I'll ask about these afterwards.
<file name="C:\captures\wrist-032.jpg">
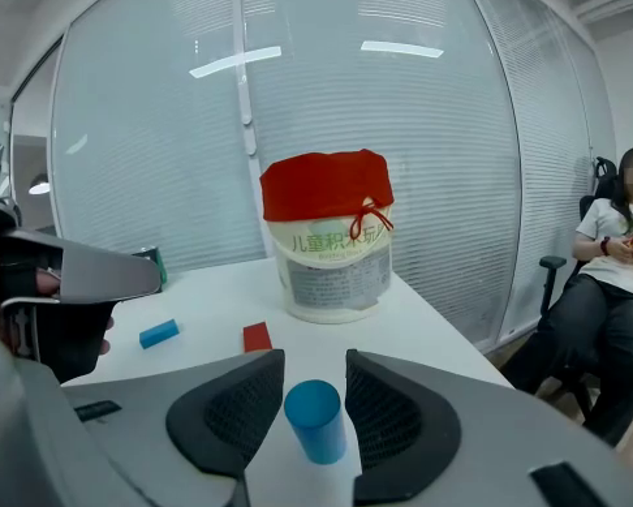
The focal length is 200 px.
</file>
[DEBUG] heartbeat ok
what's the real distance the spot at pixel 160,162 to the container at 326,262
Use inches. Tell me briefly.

About 26.8 inches, straight-line.

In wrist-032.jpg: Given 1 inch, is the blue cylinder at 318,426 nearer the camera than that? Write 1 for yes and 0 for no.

0

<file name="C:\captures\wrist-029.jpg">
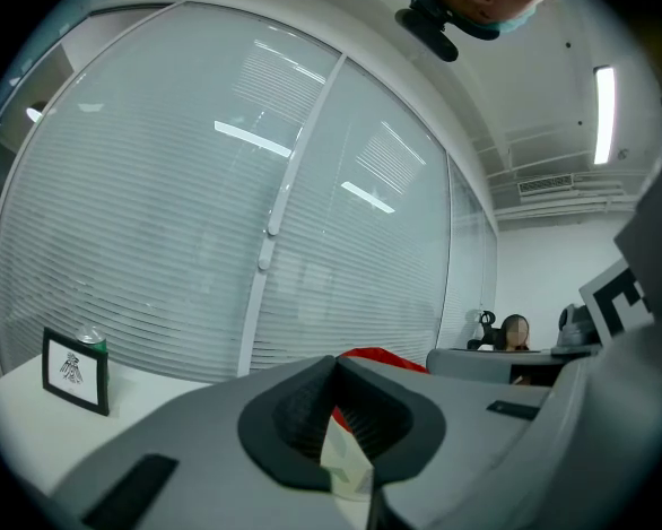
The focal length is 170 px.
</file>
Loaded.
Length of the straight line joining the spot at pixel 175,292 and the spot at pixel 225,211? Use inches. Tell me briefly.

Somewhere around 9.1 inches.

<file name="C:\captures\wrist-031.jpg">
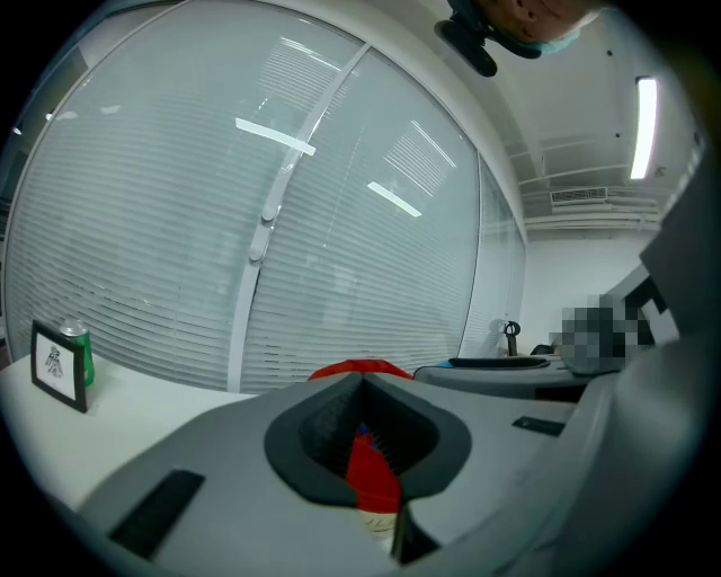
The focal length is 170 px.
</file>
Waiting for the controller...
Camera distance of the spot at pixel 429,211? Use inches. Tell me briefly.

About 25.6 inches.

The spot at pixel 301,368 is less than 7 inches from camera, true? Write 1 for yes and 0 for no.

0

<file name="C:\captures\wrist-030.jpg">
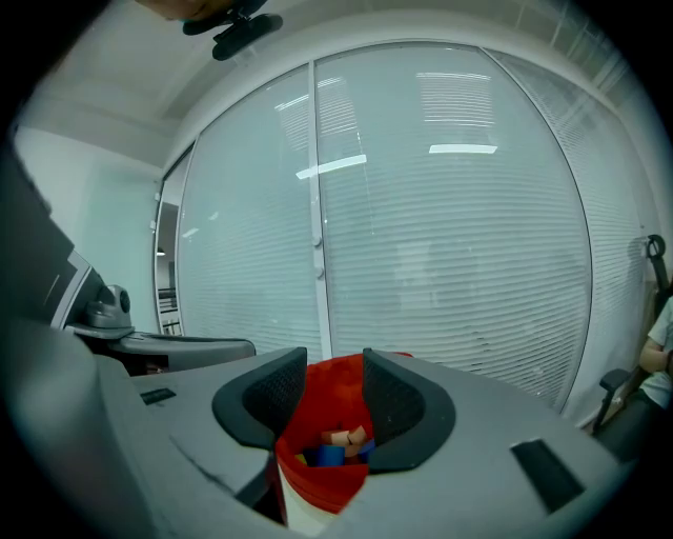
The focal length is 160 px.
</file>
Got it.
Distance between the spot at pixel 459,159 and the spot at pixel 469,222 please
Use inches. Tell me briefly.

About 7.9 inches apart.

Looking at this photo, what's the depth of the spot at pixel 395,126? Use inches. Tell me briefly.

I'd estimate 15.9 inches.

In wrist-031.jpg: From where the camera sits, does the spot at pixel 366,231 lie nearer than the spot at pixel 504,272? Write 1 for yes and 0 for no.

1

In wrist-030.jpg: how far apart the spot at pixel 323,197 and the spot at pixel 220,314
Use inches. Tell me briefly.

Around 27.0 inches, point to point.

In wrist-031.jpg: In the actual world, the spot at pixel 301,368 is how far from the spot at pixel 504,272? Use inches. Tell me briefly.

Just about 71.2 inches.

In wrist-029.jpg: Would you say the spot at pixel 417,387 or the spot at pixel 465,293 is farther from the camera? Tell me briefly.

The more distant is the spot at pixel 465,293.

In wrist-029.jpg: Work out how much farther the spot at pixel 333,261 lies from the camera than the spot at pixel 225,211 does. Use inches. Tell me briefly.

The gap is 6.1 inches.

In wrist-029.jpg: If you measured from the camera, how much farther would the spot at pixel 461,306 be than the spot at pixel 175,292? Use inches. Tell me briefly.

Approximately 31.4 inches.

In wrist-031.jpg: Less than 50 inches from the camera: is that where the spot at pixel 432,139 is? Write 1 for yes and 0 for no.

1

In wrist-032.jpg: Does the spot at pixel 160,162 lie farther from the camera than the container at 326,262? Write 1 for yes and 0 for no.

1

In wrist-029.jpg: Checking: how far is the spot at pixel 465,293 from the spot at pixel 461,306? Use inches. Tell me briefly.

Around 5.5 inches, point to point.

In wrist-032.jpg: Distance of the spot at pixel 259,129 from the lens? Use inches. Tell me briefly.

I'd say 20.2 inches.

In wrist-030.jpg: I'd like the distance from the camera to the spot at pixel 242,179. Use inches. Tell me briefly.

Somewhere near 23.8 inches.

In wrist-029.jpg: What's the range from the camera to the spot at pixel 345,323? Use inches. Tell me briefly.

Around 21.9 inches.

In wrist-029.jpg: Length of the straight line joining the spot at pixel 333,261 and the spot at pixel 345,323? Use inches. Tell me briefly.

The distance is about 8.5 inches.

